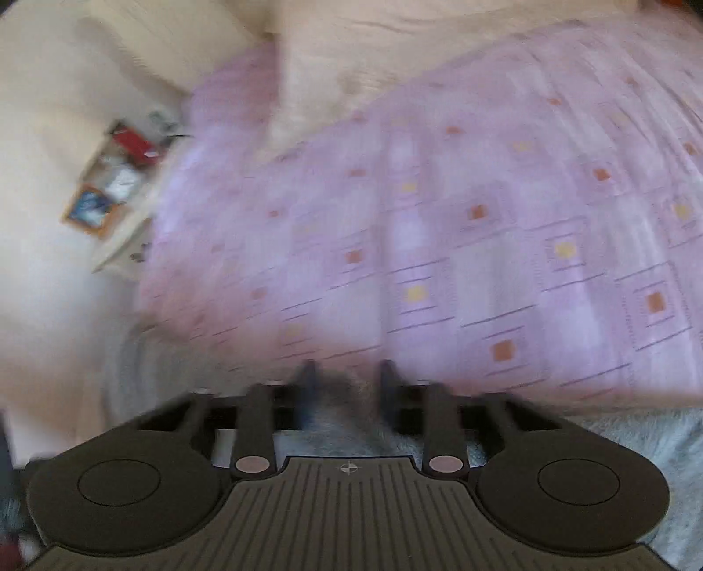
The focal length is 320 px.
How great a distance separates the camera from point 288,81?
1.037 feet

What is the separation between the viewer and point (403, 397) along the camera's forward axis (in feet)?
0.295

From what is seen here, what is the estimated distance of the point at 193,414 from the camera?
0.072m

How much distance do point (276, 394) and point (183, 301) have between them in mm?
268

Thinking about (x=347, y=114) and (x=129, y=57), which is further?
(x=129, y=57)

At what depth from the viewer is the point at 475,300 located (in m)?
0.155

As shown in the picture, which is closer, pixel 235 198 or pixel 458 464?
pixel 458 464

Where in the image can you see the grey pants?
(636, 434)

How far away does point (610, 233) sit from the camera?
12.9 centimetres

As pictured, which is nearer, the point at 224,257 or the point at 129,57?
the point at 224,257

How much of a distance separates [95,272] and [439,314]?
114.8 cm

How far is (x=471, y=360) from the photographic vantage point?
14.4cm

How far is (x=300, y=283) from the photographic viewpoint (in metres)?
0.223

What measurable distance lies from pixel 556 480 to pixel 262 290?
22.6cm

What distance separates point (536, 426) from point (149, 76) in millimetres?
1080

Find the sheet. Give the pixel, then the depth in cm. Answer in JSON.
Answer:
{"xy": [483, 219], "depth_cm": 17.4}

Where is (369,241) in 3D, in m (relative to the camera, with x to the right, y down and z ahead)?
(0.013, -0.032, 0.209)

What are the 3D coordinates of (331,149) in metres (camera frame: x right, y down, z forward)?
(-0.016, -0.131, 0.284)

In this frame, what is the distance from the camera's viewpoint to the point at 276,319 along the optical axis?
0.730ft
